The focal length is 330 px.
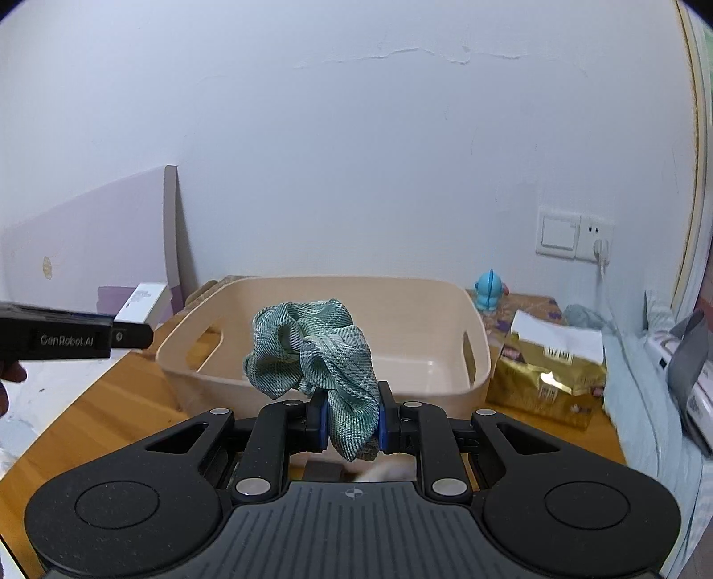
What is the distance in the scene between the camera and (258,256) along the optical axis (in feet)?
2.379

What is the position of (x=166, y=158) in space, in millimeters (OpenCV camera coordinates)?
(-458, -378, 656)

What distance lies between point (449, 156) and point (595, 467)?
58.5cm

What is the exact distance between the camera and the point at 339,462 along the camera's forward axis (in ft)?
0.879

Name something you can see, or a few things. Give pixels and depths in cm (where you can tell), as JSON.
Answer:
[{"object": "bin", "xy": [477, 356]}, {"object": "wall socket", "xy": [575, 234], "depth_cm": 52.5}, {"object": "white box", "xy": [143, 304], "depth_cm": 21.8}, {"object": "green checked scrunchie", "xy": [312, 352], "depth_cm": 11.8}, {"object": "gold foil packet", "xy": [550, 378], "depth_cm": 30.5}]

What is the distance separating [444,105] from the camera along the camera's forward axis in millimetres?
488

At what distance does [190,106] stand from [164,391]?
61.8 cm

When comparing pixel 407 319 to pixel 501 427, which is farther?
pixel 407 319

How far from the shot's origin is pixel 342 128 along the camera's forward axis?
1.812ft

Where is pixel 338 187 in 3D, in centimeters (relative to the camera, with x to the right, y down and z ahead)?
(-3.0, -24.1, 60.9)

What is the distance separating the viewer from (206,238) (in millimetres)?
737

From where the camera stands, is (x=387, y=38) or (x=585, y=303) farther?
(x=585, y=303)

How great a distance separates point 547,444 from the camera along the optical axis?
68 millimetres

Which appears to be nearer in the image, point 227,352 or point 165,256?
point 227,352

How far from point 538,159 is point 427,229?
25.9 centimetres

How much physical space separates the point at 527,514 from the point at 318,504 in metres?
0.038

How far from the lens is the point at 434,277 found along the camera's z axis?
64.8 centimetres

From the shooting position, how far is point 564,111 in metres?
0.427
